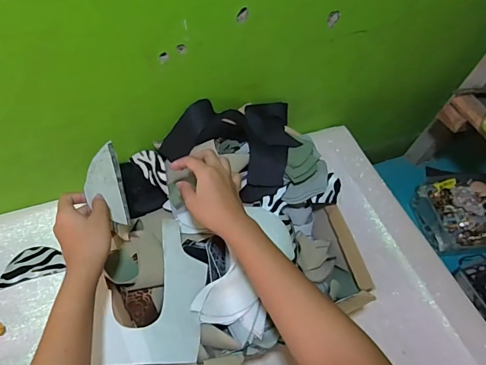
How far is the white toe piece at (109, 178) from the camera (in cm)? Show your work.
Opposite edges: (108, 141), (125, 225)
Real span ≈ 11.2 cm
Span in pixels = √((125 − 108)² + (225 − 141)²) = 86 px
Focal length ≈ 400 px
Depth = focal length × real span / span in pixels = 400 × 11.2 / 86 = 52.1 cm
